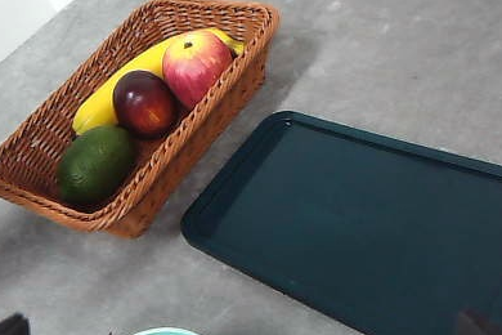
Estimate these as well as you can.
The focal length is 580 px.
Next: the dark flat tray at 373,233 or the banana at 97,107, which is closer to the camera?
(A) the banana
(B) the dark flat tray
B
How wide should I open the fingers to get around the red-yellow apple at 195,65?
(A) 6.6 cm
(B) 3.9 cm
A
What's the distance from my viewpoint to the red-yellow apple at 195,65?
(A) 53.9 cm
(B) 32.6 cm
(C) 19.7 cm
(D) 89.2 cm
A
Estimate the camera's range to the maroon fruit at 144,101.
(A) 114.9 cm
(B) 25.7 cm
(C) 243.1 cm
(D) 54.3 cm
D
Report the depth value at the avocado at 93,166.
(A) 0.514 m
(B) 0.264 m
A
